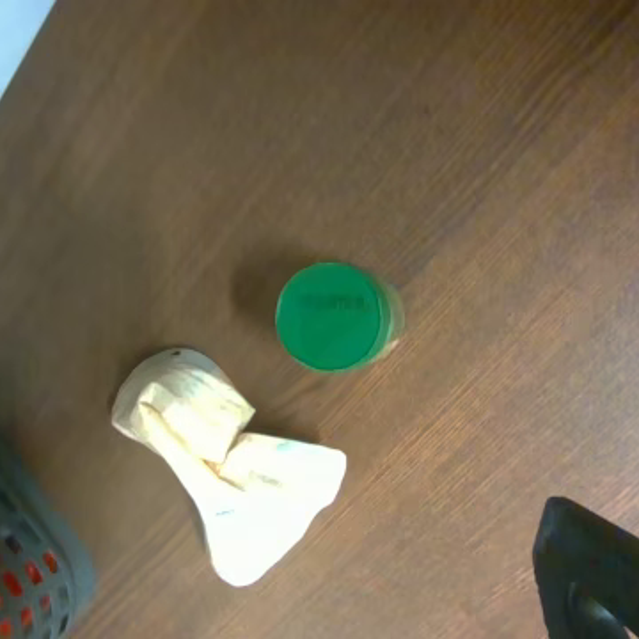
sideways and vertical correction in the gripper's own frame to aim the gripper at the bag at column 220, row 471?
Move the gripper 0.017 m left and 0.194 m down.
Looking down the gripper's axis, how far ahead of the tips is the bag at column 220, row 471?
Around 0.250 m forward.
